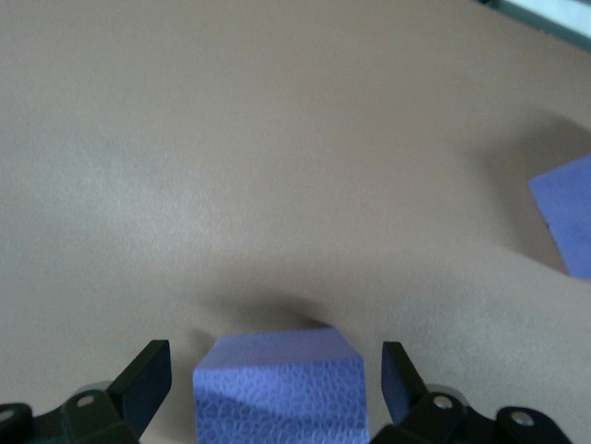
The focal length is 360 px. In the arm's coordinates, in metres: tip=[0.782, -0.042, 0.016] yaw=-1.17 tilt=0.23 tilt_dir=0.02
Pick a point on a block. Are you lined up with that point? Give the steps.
Block: pixel (283, 388)
Spot straight below the gripper: (275, 361)
Offset right in the picture: about 0.002 m
Offset up in the picture: about 0.000 m
Picture right, in the arm's axes = (cos(yaw), sin(yaw)) = (cos(-1.17), sin(-1.17)) = (0.390, -0.921)
Picture up, in the arm's axes = (-sin(yaw), cos(yaw)) = (0.921, 0.390)
Move = offset right * picture right + offset up * picture up = 0.002 * (0.390, -0.921) + 0.000 * (0.921, 0.390) = (0.001, -0.002) m
Target = tip + move = (0.782, -0.042) + (0.001, -0.002) = (0.783, -0.044) m
Distance to move = sqrt(0.001^2 + (-0.002)^2) = 0.002 m
Lined up (within 0.02 m)? 0.002 < 0.02, so yes
